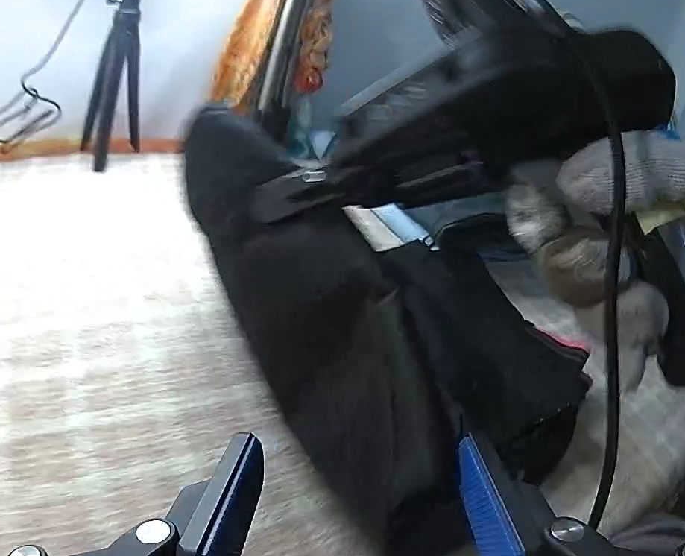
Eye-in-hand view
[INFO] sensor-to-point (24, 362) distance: 210 mm
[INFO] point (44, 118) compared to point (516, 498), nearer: point (516, 498)
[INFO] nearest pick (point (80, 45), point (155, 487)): point (155, 487)
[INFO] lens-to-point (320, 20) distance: 510 mm
